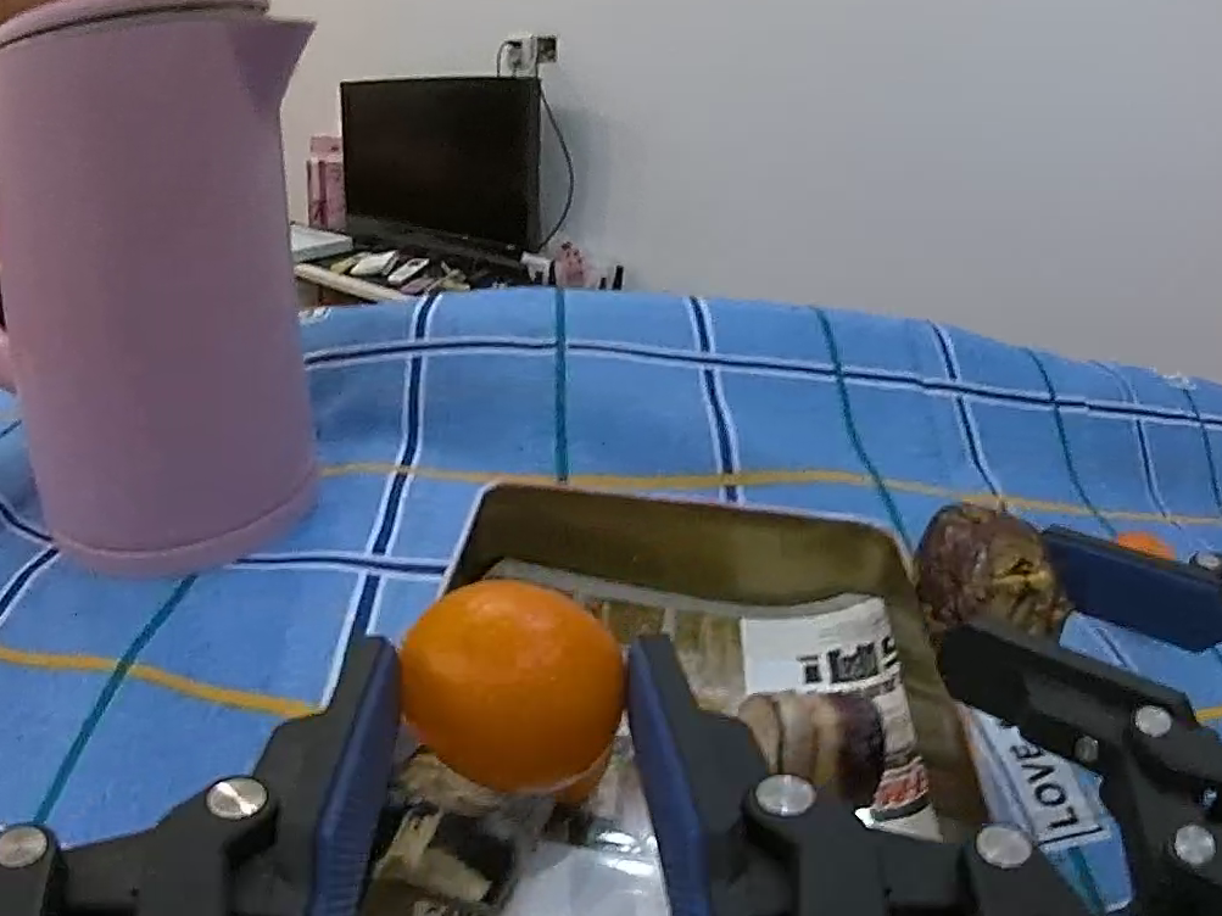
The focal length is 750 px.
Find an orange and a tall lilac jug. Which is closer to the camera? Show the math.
Orange: at (509, 676), depth: about 11.3 cm
Tall lilac jug: at (130, 115), depth: about 20.4 cm
Comparison: 11.3 < 20.4
Answer: orange
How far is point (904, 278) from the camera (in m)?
1.263
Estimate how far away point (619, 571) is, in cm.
27.1
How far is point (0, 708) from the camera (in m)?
0.199
